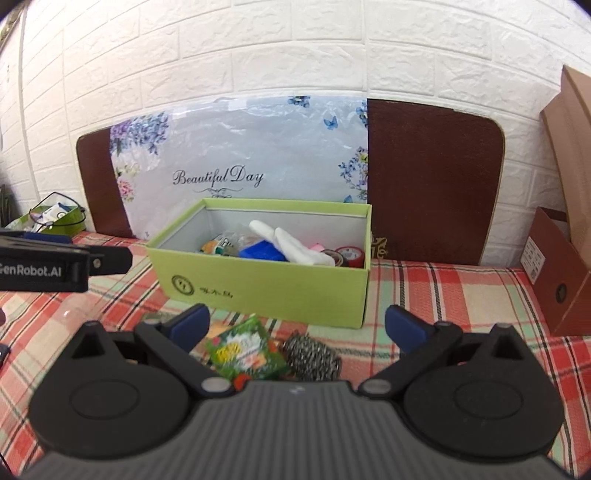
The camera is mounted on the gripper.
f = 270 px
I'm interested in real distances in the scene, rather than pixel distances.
distance from the spot at pixel <101, 66> to the spot at pixel <392, 300> is roughly 70.3 cm
From the look of it, the spot at pixel <201, 165> is 42.4 cm from the camera.
In camera coordinates, the spot at pixel <398, 416> has a depth of 4.6 cm.
The depth of the spot at pixel <477, 307> is 30.3 cm.
Of the spot at pixel <361, 364> and the spot at pixel <333, 71>, nearest the camera position is the spot at pixel <361, 364>.
Measured point to point, the spot at pixel <477, 307> and the spot at pixel <361, 364> are 18.2 cm apart.
Along the camera's viewing axis, the spot at pixel <101, 66> is 38.1 cm out.
